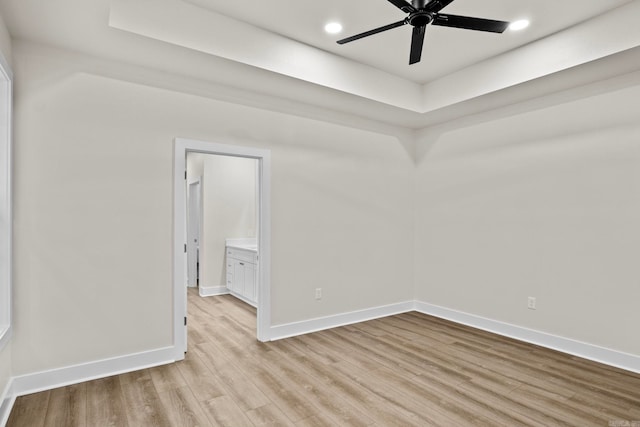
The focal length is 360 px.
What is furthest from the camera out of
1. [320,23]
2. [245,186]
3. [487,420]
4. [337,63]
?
[245,186]

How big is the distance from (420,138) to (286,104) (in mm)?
2185

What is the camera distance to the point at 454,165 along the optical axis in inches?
187

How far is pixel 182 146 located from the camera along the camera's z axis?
11.2 ft

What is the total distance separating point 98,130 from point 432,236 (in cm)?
409

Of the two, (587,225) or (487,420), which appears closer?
(487,420)

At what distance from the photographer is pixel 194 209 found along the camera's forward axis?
6828 mm

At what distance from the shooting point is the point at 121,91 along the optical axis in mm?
3148

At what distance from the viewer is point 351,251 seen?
15.0 ft

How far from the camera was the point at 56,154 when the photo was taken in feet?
9.45

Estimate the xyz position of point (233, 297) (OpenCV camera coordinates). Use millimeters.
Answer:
(-1398, 1358, 5848)

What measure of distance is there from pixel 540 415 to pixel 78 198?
3791 millimetres

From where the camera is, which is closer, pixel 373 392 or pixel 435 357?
pixel 373 392

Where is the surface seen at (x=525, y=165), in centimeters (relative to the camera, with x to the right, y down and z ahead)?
(227, -53, 400)

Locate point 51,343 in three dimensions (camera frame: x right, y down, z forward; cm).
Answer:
(-209, 101, 282)

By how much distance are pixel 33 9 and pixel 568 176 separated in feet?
15.4

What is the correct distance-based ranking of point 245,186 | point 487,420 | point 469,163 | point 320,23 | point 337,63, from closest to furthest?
point 487,420 < point 320,23 < point 337,63 < point 469,163 < point 245,186

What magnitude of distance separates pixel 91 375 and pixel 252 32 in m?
3.19

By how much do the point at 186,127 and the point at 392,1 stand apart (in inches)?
86.0

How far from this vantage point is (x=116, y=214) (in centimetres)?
310

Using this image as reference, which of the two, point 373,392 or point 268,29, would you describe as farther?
point 268,29

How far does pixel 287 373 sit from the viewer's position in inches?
121

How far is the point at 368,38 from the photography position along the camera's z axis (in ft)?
11.3
